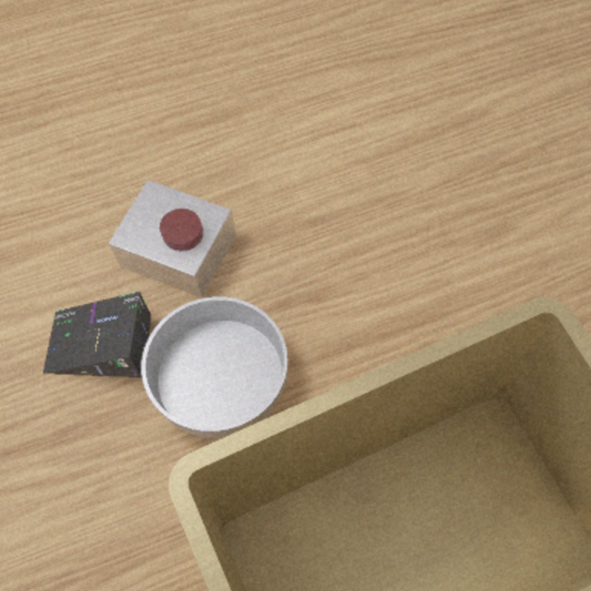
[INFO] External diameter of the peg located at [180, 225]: 2.6 cm
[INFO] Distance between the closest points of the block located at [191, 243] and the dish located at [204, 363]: 1.5 cm
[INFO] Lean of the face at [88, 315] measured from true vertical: 62°
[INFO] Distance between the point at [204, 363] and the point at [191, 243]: 7.6 cm
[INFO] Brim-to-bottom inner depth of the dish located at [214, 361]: 2.4 cm
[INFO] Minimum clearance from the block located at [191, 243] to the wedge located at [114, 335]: 2.4 cm
